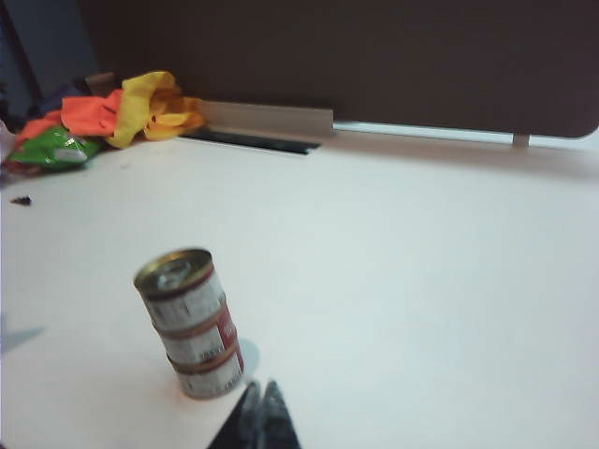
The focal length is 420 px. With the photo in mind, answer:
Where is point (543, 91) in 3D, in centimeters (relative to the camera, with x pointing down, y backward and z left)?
(-18.9, -61.1, -34.0)

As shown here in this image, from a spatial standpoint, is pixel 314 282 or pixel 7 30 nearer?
pixel 314 282

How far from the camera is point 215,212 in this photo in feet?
1.958

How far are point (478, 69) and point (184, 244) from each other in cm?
49.7

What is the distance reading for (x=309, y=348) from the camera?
0.358m

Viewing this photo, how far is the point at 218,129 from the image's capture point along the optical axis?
3.120ft

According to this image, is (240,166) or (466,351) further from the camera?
(240,166)

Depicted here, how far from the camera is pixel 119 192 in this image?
701 millimetres

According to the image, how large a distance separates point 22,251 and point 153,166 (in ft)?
0.933

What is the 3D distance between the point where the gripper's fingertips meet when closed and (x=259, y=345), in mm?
282

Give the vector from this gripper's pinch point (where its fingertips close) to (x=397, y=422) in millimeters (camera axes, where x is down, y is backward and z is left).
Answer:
(99, -195, -72)

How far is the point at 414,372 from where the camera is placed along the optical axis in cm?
32.5

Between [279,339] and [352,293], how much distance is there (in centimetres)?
8.7

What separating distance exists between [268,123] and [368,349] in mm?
632

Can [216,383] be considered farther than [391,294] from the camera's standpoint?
No

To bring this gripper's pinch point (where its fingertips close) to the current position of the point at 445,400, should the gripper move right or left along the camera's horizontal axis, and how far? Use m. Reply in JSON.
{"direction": "right", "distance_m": 0.108}

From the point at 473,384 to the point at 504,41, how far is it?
1.651ft

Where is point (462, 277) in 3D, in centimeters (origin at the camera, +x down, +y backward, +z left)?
(5.3, -41.7, -15.4)

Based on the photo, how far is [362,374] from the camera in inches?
12.92

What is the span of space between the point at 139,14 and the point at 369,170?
0.684m

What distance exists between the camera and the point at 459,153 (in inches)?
26.74

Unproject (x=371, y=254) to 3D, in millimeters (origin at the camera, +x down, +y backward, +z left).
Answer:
(35, -466, -73)

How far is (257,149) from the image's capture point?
0.811m

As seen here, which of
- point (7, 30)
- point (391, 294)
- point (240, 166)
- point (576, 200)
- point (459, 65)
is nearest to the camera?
point (391, 294)

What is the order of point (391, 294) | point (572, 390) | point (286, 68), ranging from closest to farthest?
1. point (572, 390)
2. point (391, 294)
3. point (286, 68)

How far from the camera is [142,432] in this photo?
306 mm

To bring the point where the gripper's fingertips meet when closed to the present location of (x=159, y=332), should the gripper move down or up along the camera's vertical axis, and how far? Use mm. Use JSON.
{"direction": "down", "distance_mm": 39}
